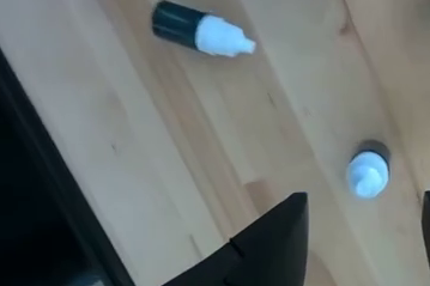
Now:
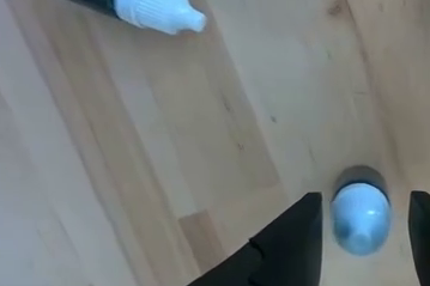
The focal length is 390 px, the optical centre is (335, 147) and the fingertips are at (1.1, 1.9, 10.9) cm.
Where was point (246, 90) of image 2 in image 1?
[286, 91]
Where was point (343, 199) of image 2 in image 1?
[356, 162]
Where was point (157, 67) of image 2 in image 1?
[224, 80]
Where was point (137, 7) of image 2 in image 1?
[209, 41]
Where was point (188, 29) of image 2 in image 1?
[243, 52]
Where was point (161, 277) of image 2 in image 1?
[235, 226]
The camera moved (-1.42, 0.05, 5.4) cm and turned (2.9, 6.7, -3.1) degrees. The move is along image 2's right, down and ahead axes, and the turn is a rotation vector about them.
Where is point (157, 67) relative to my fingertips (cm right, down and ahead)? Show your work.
In image 1: (224, 80)
Lens distortion: small
With the camera's turn undone = (224, 80) rotated by (-2.9, -6.7, 3.1) degrees = (177, 91)
Disparity in y = 91 − 67 = 24 px
Pixels from centre = 91 − 147 = -56 px
Depth = (focal length × move down − pixels from centre × move ahead) ÷ disparity = (390 × 0.05 − (-56) × 5.4) ÷ 24 = (19.5 − (-302.4)) ÷ 24 = 321.9 ÷ 24 = 13.4 cm
Right of the camera = (x − centre x) × depth ÷ focal length = (157 − 335) × 13.4 ÷ 390 = -6.1 cm
Down from the camera = (y − centre y) × depth ÷ focal length = (67 − 147) × 13.4 ÷ 390 = -2.7 cm
Offset = (right, down, depth) − fingertips = (-6.1, -2.7, 13.4) − (1.1, 1.9, 10.9) = (-7.2, -4.6, 2.5) cm
Between the fingers? no
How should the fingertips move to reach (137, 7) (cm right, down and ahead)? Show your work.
In image 1: (209, 41)
Lens distortion: small
With the camera's turn undone = (209, 41) rotated by (-2.9, -6.7, 3.1) degrees = (164, 50)
Disparity in y = 50 − 7 = 43 px
Pixels from centre = 50 − 147 = -97 px
Depth = (focal length × move down − pixels from centre × move ahead) ÷ disparity = (390 × 0.05 − (-97) × 5.4) ÷ 43 = (19.5 − (-523.8)) ÷ 43 = 543.3 ÷ 43 = 12.6 cm
Right of the camera = (x − centre x) × depth ÷ focal length = (137 − 335) × 12.6 ÷ 390 = -6.4 cm
Down from the camera = (y − centre y) × depth ÷ focal length = (7 − 147) × 12.6 ÷ 390 = -4.5 cm
Offset = (right, down, depth) − fingertips = (-6.4, -4.5, 12.6) − (1.1, 1.9, 10.9) = (-7.5, -6.4, 1.7) cm
Between the fingers? no
